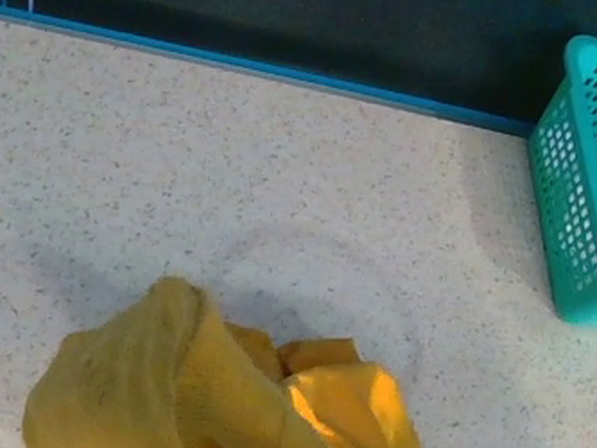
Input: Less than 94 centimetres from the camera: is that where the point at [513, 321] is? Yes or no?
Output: Yes.
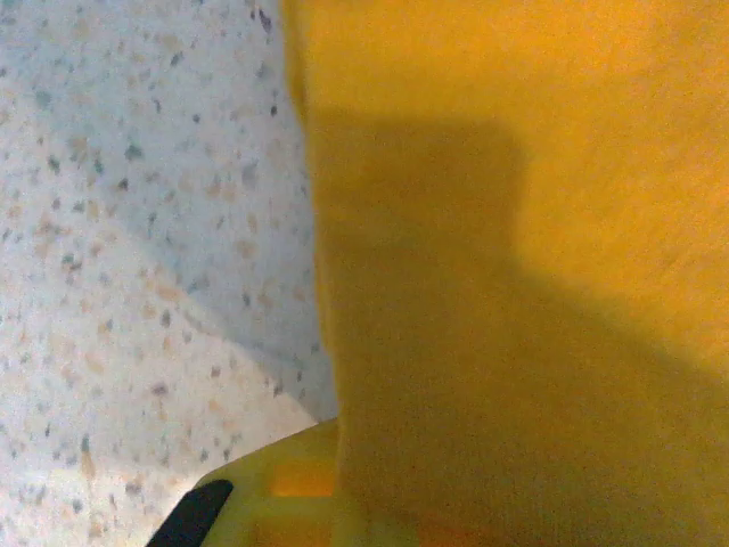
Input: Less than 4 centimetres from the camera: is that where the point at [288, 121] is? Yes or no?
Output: No.
